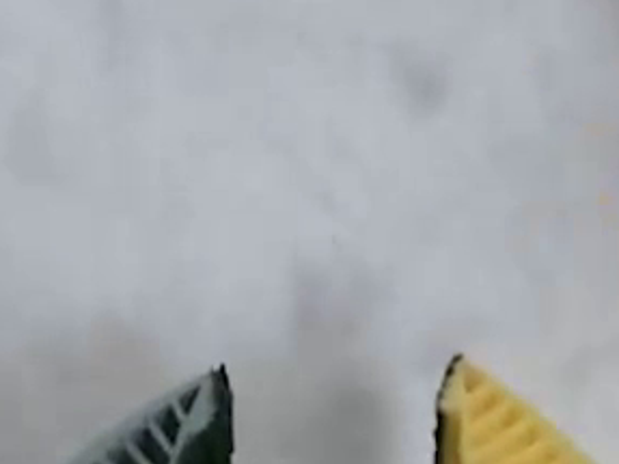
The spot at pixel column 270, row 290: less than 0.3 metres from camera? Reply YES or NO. YES
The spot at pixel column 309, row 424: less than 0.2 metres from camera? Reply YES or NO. YES
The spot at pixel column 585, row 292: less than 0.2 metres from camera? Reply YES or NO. YES
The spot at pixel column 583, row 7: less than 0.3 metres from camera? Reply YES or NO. YES
